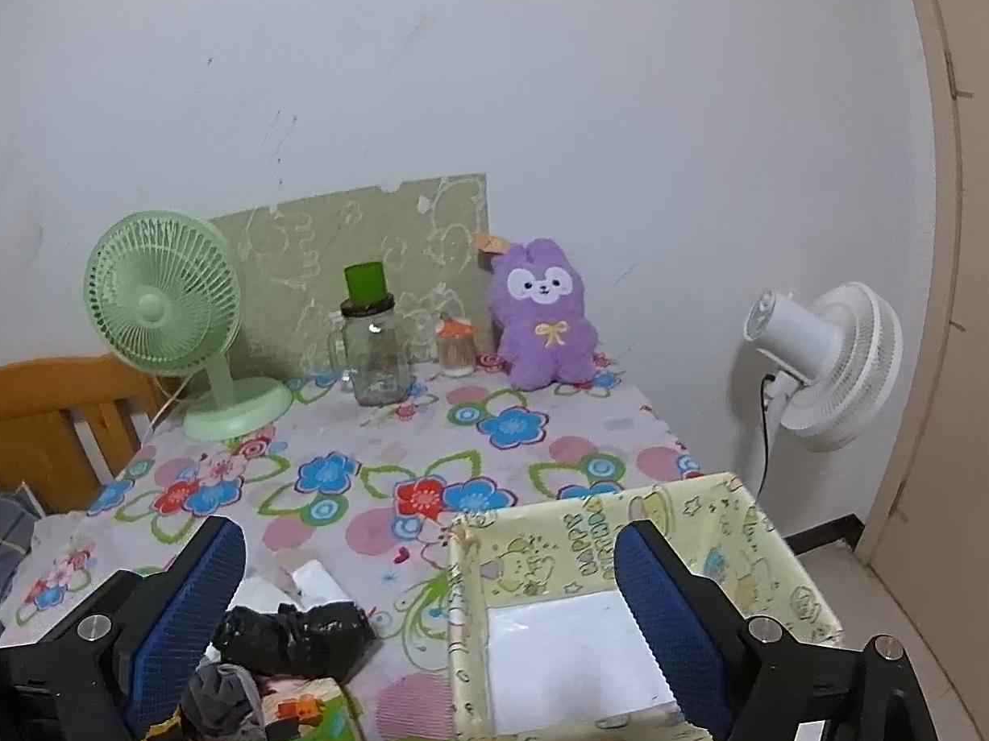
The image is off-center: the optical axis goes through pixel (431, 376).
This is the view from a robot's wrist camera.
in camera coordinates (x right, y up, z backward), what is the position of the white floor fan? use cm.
(62.6, 5.8, -56.9)

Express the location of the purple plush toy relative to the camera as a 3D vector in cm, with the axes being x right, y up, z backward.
(14.5, 12.8, -64.4)

